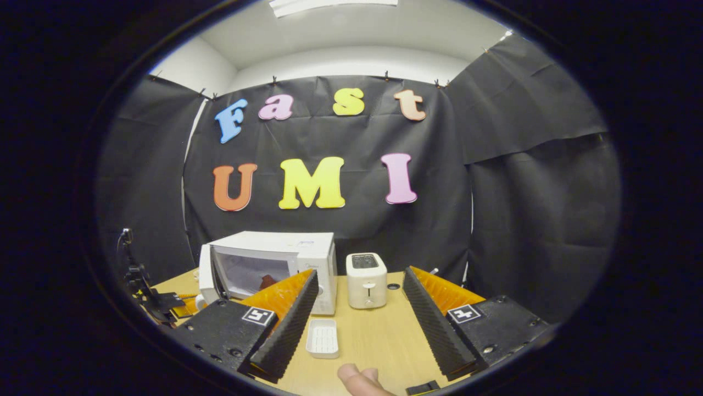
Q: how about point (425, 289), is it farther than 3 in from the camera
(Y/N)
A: Y
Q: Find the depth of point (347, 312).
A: About 18.5 in
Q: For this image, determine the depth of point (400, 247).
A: About 35.0 in
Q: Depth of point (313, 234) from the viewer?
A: About 27.0 in
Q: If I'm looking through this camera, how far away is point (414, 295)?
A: About 4.3 in
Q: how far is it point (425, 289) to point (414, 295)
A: About 0.7 in
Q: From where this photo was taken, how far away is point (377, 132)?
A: About 36.5 in
